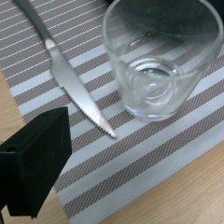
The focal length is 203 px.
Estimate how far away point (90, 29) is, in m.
0.225
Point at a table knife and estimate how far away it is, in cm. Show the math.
Pixel: (66, 78)
Edges: (53, 76), (70, 65)
Size in pixels = √((70 - 53)² + (76 - 65)²) = 20 px
Real size ≈ 2.0 cm
Distance from the camera = focal length · real size / size in pixels = 203 · 2.0 / 20 = 20.3 cm
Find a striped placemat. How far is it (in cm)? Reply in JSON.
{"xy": [202, 106], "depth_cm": 19.4}
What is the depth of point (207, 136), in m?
0.184
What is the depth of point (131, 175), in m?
0.172
